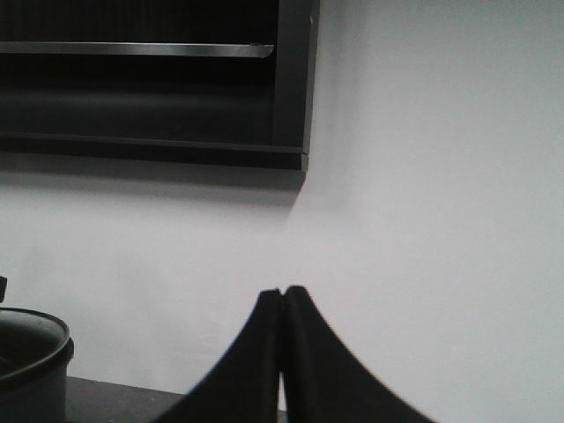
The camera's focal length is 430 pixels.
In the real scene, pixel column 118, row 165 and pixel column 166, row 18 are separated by 20 cm, point to point.
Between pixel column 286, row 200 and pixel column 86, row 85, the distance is 29 cm.
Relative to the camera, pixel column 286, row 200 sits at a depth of 55 cm.
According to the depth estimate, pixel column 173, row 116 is 53 cm from the camera.
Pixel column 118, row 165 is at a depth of 59 cm.
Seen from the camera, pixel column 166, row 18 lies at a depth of 53 cm.
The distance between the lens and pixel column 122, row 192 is 59 cm.
